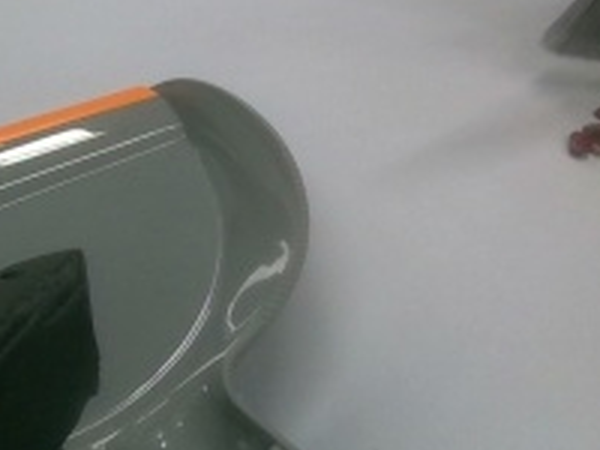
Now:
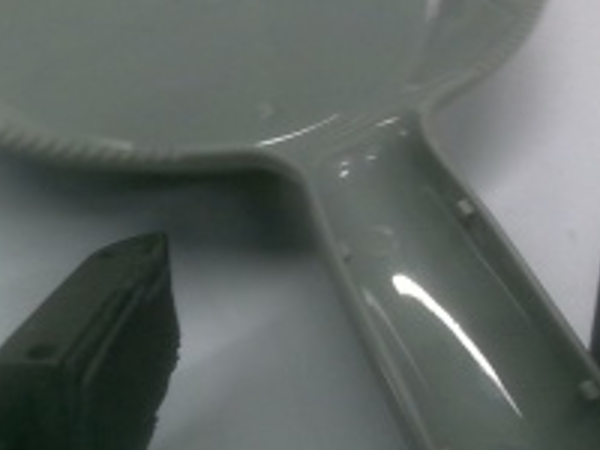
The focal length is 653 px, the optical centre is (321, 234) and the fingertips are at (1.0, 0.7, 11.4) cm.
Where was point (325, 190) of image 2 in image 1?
out of view
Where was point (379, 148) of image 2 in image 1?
[186, 413]
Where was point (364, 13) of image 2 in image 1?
[167, 270]
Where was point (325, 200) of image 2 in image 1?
out of view
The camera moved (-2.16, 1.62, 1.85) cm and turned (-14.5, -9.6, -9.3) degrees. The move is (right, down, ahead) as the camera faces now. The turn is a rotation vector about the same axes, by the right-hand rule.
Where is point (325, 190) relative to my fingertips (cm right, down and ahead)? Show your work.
Same point in image 1: out of view, so can't triangulate
Estimated depth ≈ 13.8 cm
Right of the camera = (x - centre x) × depth / focal length = (325 - 321) × 13.8 / 653 = 0.1 cm
Down from the camera = (y - centre y) × depth / focal length = (190 - 234) × 13.8 / 653 = -0.9 cm
From the fingertips = (right, down, depth) - fingertips = (0.1, -0.9, 13.8) - (1.0, 0.7, 11.4) = (-0.9, -1.6, 2.4) cm
Would the fingertips close on that exact spot? no
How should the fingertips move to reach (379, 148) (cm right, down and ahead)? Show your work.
Same point in image 1: (186, 413)
Lens distortion: small
Corrected for the turn = (186, 413) rotated by (14.5, 9.6, 9.3) degrees = (287, 228)
Parallax in x = 287 - 379 = -92 px
Pixels from centre = 287 - 321 = -34 px
Depth = (focal length × move right - pixels from centre × move ahead) / parallax = (653 × (-2.16) - (-34) × 1.85) / (-92) = (-1410.48 - (-62.9)) / (-92) = -1347.58 / (-92) = 14.6 cm
Right of the camera = (x - centre x) × depth / focal length = (379 - 321) × 14.6 / 653 = 1.3 cm
Down from the camera = (y - centre y) × depth / focal length = (148 - 234) × 14.6 / 653 = -1.9 cm
From the fingertips = (right, down, depth) - fingertips = (1.3, -1.9, 14.6) - (1.0, 0.7, 11.4) = (0.3, -2.6, 3.2) cm
Would the fingertips close on that exact spot? no
